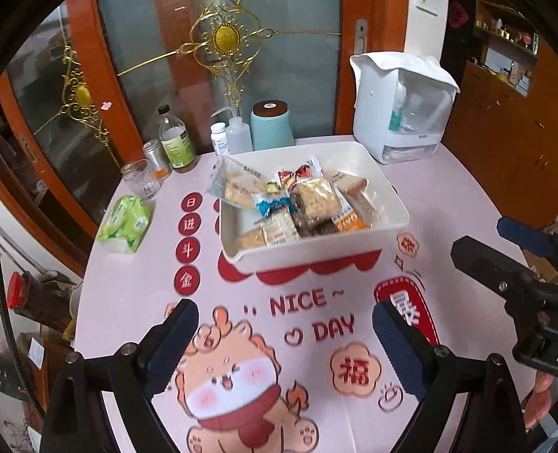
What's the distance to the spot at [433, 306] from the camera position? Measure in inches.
12.8 in
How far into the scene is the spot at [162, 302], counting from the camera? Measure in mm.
366 mm
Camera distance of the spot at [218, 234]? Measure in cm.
45.1 cm
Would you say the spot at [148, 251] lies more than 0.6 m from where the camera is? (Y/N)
N
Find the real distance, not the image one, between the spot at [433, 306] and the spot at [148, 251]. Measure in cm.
58.2 cm
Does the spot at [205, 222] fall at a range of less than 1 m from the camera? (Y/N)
Y
